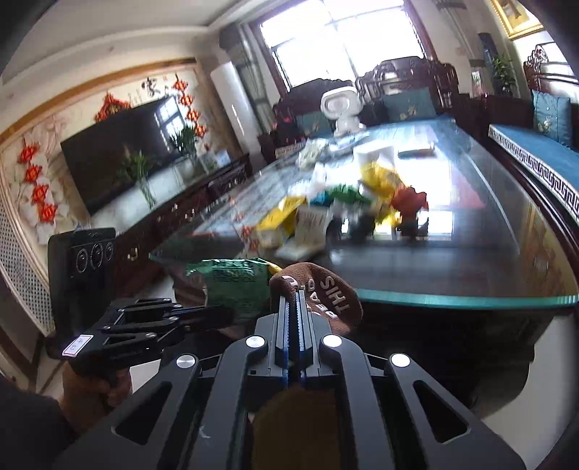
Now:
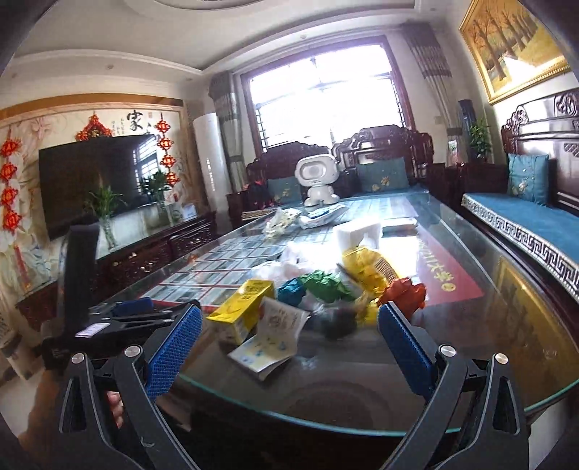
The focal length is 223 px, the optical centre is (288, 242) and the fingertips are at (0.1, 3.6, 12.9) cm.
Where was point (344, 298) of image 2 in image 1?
[361, 203]
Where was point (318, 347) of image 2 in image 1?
[345, 245]
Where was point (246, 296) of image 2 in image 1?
[285, 209]
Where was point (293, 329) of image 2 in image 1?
[321, 225]
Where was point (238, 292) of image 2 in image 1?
[278, 207]
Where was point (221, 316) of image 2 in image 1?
[266, 225]
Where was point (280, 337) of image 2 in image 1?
[313, 235]
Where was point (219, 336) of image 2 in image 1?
[265, 242]
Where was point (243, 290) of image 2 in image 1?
[282, 205]
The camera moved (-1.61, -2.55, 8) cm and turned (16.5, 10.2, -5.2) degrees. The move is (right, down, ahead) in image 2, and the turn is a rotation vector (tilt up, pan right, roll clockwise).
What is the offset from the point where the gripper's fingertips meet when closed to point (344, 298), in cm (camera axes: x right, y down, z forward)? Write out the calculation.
Same point in image 1: (361, 203)
Lens distortion: too large to triangulate
Depth: about 27.3 cm
Right of the camera: about 7.2 cm
Down from the camera: about 7.1 cm
From the fingertips = (right, down, depth) - fingertips = (7.2, 7.1, 27.3) - (0.1, 3.6, 12.9) = (7.1, 3.5, 14.4) cm
Between the fingers? no
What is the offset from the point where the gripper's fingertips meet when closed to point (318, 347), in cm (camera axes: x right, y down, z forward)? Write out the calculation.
Same point in image 1: (345, 245)
Lens distortion: too large to triangulate
Depth: about 23.8 cm
Right of the camera: about 3.5 cm
Down from the camera: about 12.2 cm
From the fingertips = (right, down, depth) - fingertips = (3.5, 12.2, 23.8) - (0.1, 3.6, 12.9) = (3.4, 8.6, 10.9) cm
Between the fingers? no
